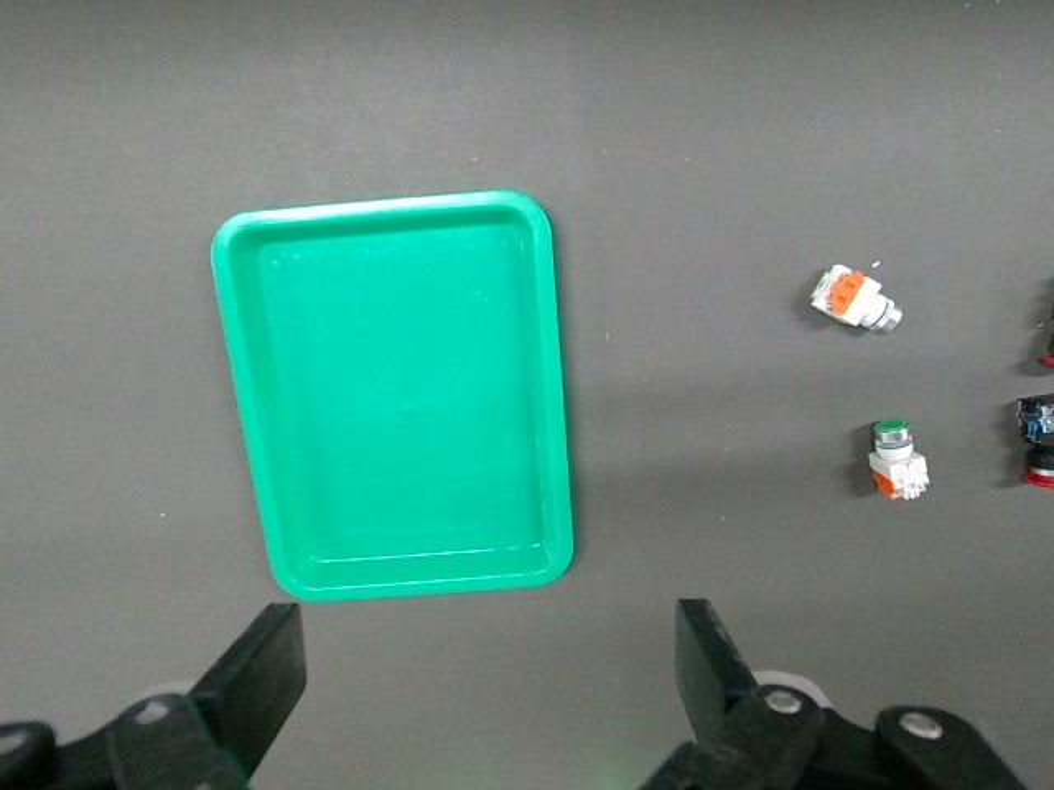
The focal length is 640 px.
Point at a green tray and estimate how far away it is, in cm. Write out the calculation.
Position in the image: (392, 333)
Opposite edges: (378, 201), (410, 593)
Size in pixels = sqrt((410 - 378)^2 + (593 - 201)^2) = 393 px
Actual size ≈ 33.0 cm
Depth = focal length * actual size / size in pixels = 640 * 33.0 / 393 = 53.7 cm
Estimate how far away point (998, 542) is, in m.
0.581
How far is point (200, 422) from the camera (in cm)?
54.8
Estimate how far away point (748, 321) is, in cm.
53.1
